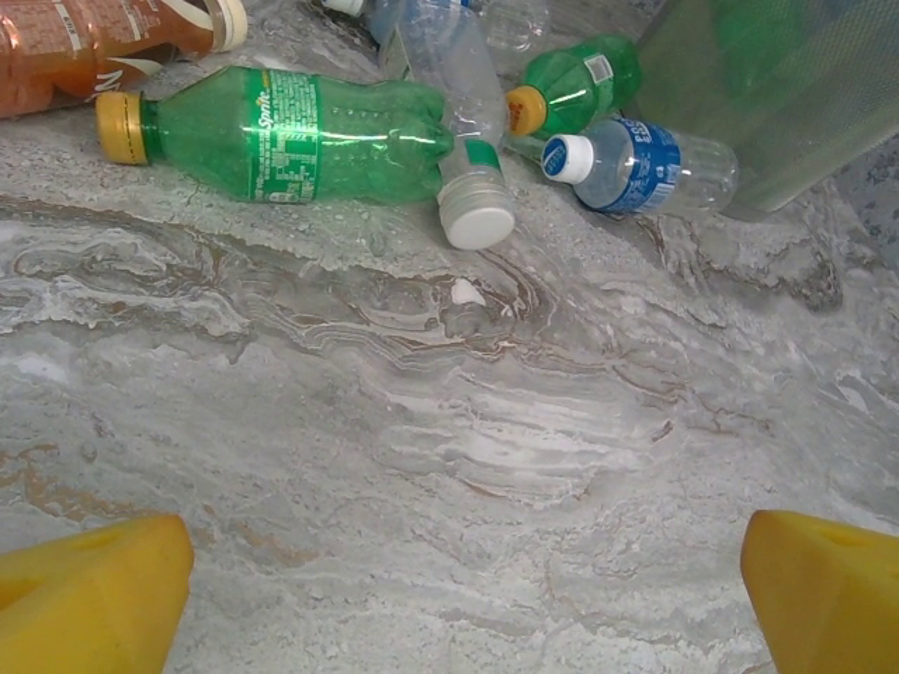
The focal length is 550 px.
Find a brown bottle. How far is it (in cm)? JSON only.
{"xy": [66, 49], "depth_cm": 22.1}
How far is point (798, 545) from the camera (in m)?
0.079
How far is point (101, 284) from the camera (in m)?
0.229
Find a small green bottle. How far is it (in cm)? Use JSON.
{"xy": [276, 136], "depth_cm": 24.3}
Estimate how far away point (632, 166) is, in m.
0.364
